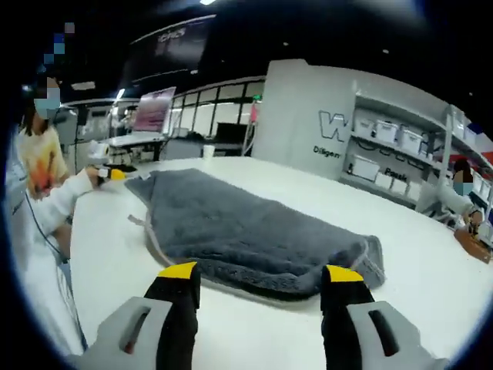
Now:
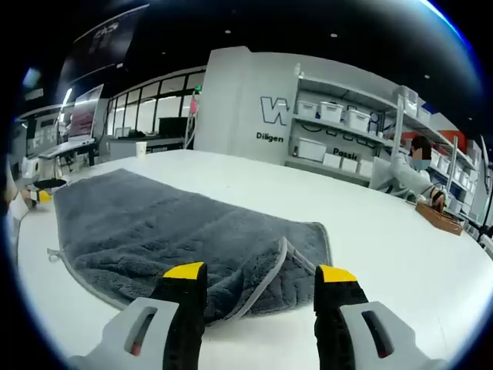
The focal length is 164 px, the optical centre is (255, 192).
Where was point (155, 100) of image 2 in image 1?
[213, 105]
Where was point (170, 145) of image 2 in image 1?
[229, 150]
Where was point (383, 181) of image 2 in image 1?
[428, 205]
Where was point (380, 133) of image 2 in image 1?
[430, 155]
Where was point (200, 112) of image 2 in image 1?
[260, 120]
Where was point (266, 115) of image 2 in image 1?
[324, 129]
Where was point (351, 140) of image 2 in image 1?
[403, 161]
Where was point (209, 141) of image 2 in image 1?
[267, 150]
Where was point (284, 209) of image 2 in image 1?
[347, 223]
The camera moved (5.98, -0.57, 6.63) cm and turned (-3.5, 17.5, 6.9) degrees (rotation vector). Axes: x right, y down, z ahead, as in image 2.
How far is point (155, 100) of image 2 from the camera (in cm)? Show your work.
Same point in image 1: (213, 105)
Lens distortion: too large to triangulate
Estimated depth ≈ 349.8 cm
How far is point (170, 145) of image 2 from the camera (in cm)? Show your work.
Same point in image 1: (229, 150)
Lens distortion: too large to triangulate
Estimated depth ≈ 254.8 cm
